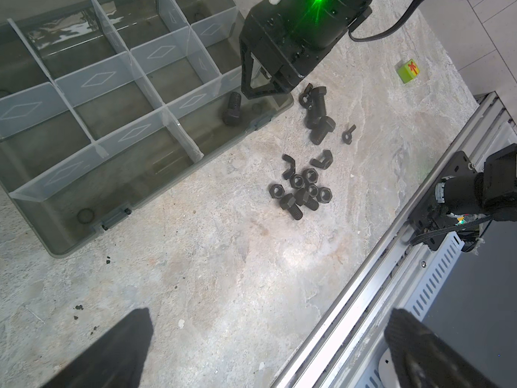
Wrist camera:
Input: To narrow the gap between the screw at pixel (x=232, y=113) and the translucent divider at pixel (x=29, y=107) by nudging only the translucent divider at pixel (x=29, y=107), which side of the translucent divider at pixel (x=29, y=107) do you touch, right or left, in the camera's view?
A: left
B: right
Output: A
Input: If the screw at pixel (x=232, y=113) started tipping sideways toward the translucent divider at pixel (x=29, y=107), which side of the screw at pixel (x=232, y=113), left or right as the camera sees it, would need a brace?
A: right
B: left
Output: B
